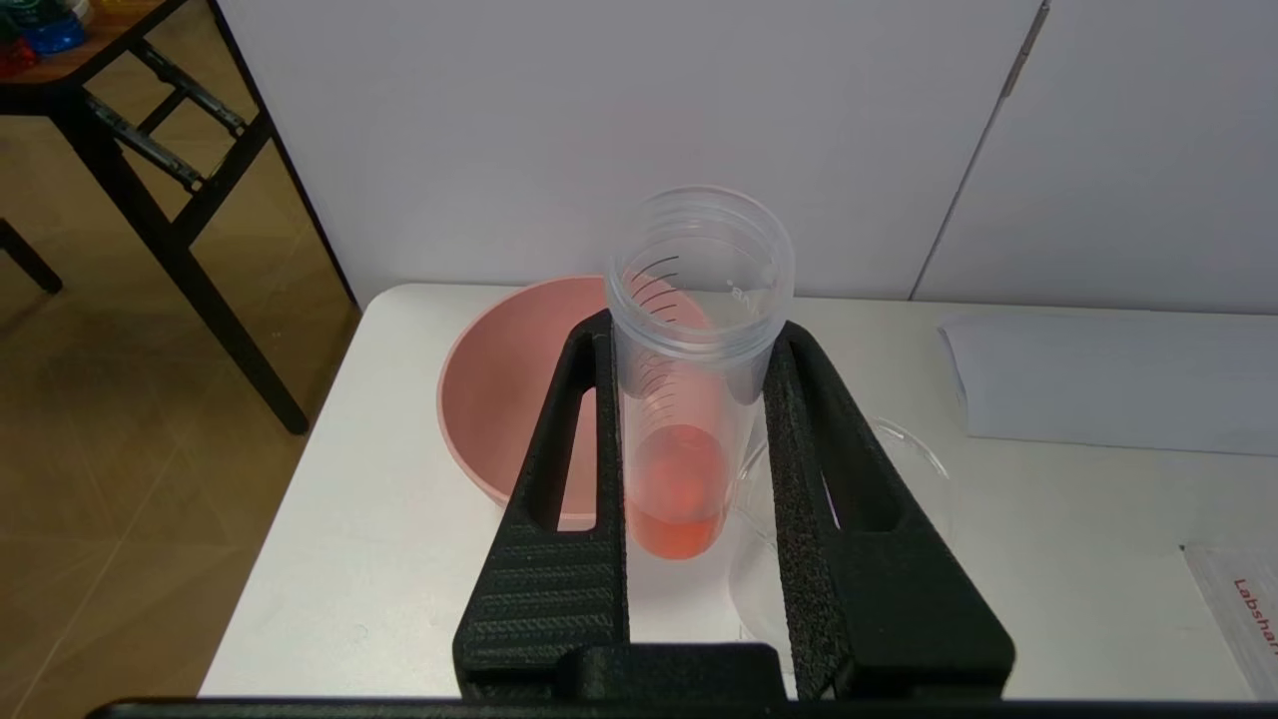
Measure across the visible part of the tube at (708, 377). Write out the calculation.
Physical size ≈ 2.8 cm
Edges: (615, 352), (761, 392)
Apparent size = sqrt((761 - 615)^2 + (392 - 352)^2) = 151 px
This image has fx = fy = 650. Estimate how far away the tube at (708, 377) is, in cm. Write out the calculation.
Depth = focal length * physical size / apparent size = 650 * 2.8 / 151 = 12.1 cm
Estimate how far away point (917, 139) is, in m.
0.365
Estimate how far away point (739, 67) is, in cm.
33.9
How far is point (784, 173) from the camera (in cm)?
38.6
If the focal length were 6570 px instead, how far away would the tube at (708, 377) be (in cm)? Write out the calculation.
Depth = focal length * physical size / apparent size = 6570 * 2.8 / 151 = 121.8 cm
